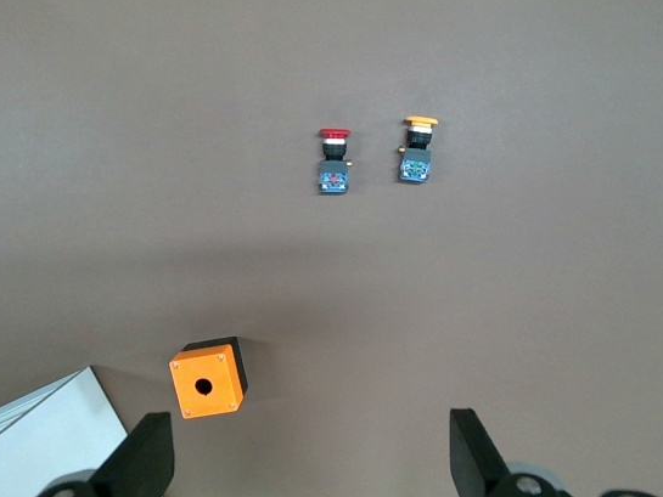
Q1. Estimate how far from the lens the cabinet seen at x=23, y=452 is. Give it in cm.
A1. 49.6 cm.

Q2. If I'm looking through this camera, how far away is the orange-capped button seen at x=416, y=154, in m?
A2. 0.561 m.

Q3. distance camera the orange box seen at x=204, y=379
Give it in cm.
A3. 59.6 cm.

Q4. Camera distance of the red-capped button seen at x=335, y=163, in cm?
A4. 57.0 cm.

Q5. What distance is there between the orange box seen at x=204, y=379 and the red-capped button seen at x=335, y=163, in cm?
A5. 31.6 cm.

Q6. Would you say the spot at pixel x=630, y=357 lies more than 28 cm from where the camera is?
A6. Yes.

